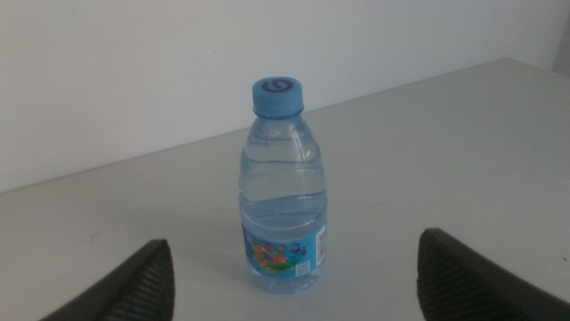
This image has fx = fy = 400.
Input: Which sits nearest the claw tips: the bottle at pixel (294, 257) or the blue cap?
Output: the blue cap
